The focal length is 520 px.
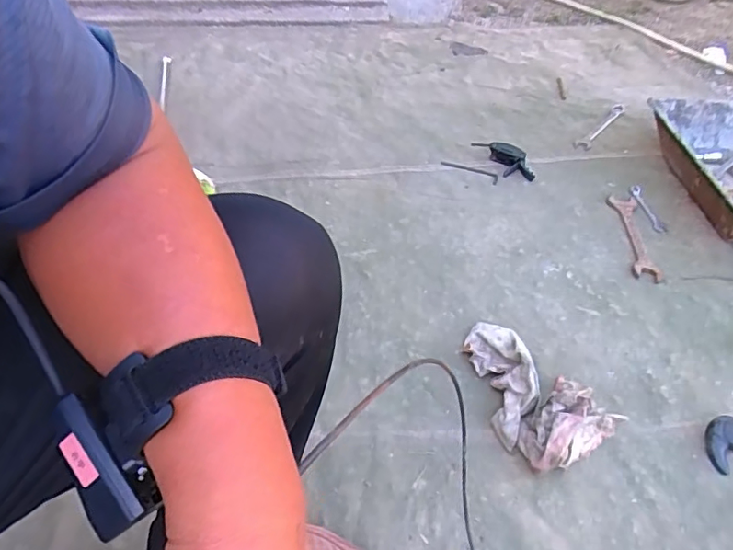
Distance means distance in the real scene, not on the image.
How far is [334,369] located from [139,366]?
1.960 feet

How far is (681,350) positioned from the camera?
81.4cm

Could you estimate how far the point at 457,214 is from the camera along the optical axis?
105.9 centimetres

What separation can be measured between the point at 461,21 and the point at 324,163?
0.843 meters

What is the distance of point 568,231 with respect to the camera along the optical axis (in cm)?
100.7

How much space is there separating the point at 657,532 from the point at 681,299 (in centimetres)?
40.9

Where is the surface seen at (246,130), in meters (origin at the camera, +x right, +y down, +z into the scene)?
(-0.306, -0.368, 1.332)

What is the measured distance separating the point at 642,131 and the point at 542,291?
1.773ft

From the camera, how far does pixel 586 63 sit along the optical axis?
1434mm

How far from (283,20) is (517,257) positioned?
133.9 centimetres

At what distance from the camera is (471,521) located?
654 mm

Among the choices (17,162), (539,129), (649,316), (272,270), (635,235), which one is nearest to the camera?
(17,162)

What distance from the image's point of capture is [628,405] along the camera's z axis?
0.762 m

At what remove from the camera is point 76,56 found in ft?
0.722

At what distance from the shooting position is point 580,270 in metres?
0.934

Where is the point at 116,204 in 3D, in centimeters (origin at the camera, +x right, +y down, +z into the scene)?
(-11.8, -3.3, 24.8)

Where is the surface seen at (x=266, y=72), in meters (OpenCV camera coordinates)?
(-0.306, -0.619, 1.602)

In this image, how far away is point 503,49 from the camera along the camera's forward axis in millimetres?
1511

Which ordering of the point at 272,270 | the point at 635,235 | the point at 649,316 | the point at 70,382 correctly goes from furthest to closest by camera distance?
1. the point at 635,235
2. the point at 649,316
3. the point at 272,270
4. the point at 70,382

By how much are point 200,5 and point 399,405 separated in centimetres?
172.1

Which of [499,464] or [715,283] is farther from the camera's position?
[715,283]

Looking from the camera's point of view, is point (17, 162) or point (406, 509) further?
point (406, 509)
